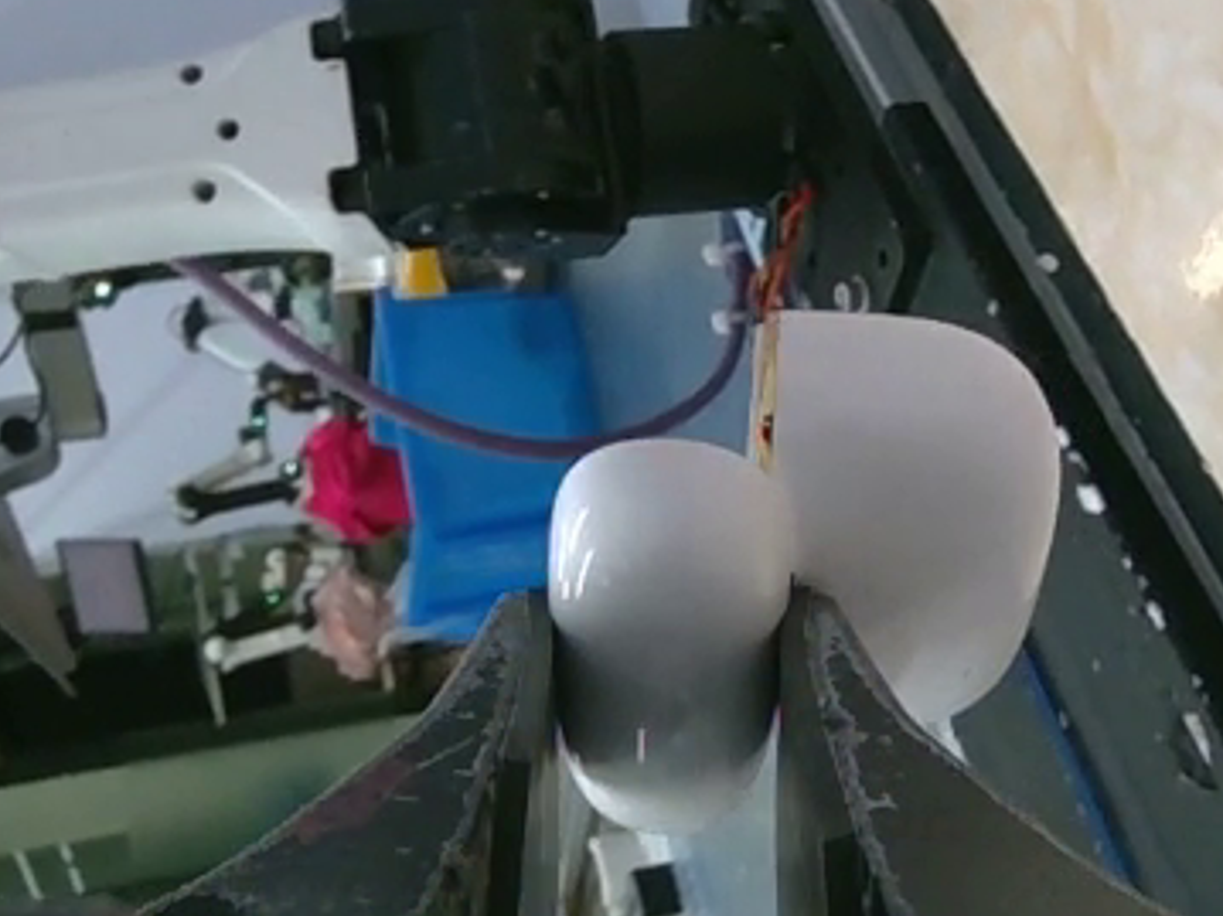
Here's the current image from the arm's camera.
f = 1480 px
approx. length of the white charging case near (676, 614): 1.5 in.
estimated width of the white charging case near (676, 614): 0.7 in.
